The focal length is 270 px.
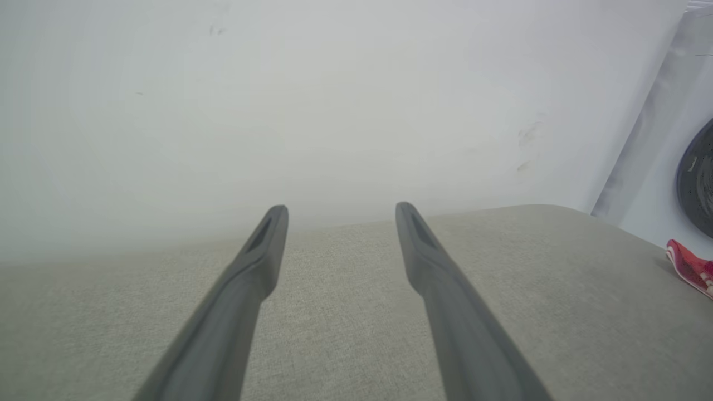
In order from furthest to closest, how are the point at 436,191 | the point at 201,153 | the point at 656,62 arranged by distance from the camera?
the point at 656,62 → the point at 436,191 → the point at 201,153

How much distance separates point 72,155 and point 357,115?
1.459 ft

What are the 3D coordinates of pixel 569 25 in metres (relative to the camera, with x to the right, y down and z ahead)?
(0.505, -0.391, 0.626)

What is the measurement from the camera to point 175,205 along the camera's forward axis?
0.453 metres

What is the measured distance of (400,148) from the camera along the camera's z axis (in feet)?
1.891

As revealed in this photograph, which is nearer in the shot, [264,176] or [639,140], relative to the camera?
[264,176]

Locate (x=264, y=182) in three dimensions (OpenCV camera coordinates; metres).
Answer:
(-0.167, -0.015, 0.492)

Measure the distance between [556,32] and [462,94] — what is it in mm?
292

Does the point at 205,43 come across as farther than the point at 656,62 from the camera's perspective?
No

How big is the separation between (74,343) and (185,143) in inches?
11.96

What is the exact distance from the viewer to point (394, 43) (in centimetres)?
48.6

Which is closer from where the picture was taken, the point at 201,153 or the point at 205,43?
the point at 205,43

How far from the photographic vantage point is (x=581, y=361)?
216mm

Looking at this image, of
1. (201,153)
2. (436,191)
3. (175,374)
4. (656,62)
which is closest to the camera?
(175,374)

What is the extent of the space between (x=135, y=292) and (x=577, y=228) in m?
0.625

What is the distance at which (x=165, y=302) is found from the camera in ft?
0.791

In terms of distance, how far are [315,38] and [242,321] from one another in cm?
46.2

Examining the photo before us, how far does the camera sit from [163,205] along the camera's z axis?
44.5 cm

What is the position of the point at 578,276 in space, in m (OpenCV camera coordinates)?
(0.271, 0.106, 0.325)

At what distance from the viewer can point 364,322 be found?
23.6 centimetres

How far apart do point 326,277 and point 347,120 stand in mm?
312

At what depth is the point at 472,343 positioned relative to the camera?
57mm

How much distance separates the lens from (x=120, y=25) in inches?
13.48
